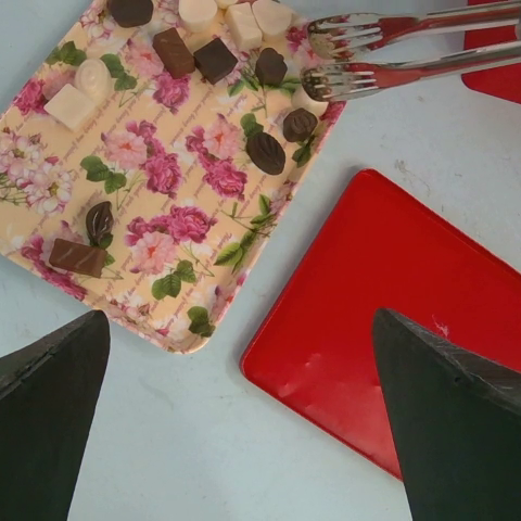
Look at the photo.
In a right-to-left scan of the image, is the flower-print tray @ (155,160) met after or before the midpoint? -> After
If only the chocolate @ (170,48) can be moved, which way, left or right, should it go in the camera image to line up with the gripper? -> Right
